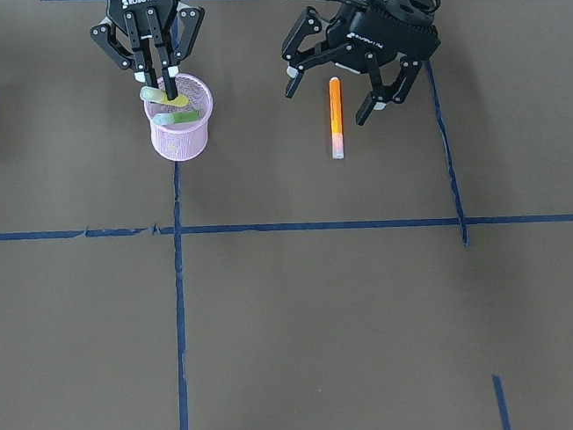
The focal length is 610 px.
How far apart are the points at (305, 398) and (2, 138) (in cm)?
54.8
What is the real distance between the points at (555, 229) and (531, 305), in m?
0.120
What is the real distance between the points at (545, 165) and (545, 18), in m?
0.276
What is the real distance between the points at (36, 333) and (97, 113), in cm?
32.1
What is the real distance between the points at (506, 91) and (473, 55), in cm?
7.7
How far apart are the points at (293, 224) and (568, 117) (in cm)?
46.7
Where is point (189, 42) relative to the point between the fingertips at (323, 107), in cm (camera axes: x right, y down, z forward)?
-15.7, -6.7, -5.4
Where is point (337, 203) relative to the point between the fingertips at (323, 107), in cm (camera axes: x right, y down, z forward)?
4.3, 12.4, 13.5
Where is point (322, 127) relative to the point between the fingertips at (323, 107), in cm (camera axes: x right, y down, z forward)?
3.1, 1.5, 19.0
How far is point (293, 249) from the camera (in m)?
0.830
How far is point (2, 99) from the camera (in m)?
0.903
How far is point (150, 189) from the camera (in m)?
0.856
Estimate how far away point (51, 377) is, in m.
0.750
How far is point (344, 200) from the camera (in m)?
0.861
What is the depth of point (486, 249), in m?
0.844
